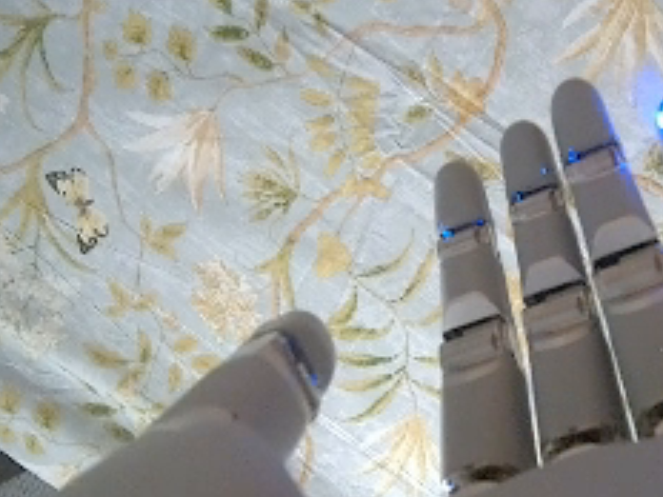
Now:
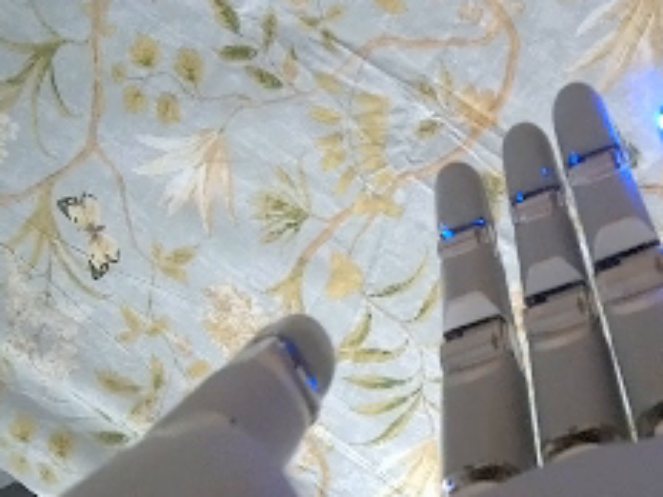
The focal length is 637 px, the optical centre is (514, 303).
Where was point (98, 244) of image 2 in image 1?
[87, 218]
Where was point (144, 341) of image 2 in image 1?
[131, 315]
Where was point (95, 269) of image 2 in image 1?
[83, 243]
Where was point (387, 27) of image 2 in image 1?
[378, 12]
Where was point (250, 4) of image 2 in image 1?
out of view
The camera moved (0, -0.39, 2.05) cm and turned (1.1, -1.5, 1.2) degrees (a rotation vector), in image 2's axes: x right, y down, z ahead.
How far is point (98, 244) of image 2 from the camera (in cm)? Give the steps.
Same point in image 1: (87, 218)
Lens distortion: small, but non-square pixels can throw off triangulation
Depth ≈ 66.7 cm
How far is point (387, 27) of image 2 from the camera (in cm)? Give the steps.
Same point in image 1: (378, 12)
Lens distortion: small, but non-square pixels can throw off triangulation
Depth ≈ 57.6 cm
